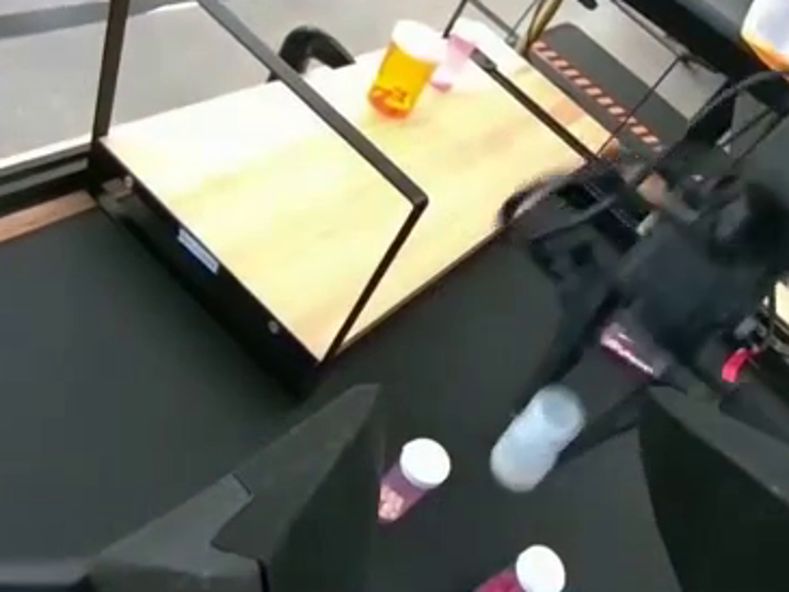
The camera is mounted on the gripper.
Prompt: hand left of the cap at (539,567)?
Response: yep

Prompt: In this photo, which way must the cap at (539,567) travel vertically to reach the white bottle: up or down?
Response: up

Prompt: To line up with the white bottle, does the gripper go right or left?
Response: right

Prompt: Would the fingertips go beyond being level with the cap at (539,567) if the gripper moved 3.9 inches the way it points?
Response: nope

